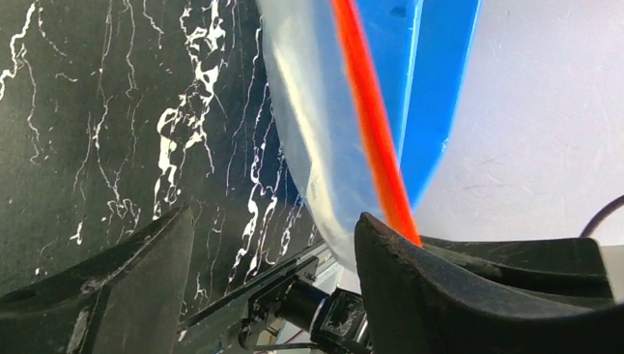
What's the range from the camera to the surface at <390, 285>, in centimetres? Maybe 10.2 cm.
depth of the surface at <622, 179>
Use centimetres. Roughly 67.5 cm from the viewpoint.
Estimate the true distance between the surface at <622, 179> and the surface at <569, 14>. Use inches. Roughly 10.5 in in a straight line.
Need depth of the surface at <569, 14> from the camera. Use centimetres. Close to 67.0 cm.
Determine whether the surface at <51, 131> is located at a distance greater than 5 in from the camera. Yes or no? Yes.
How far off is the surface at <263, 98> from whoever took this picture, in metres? 0.405 m, roughly.
